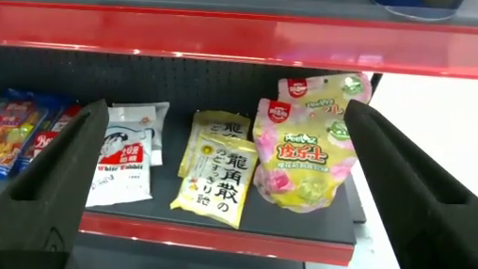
Of the two, the yellow packet at pixel <216, 173> and the green packet at pixel <310, 144>, the one nearest the camera is the green packet.
The yellow packet at pixel <216, 173> measures 115 mm across.
From the image, the width of the green packet at pixel <310, 144> is estimated at 156 mm.
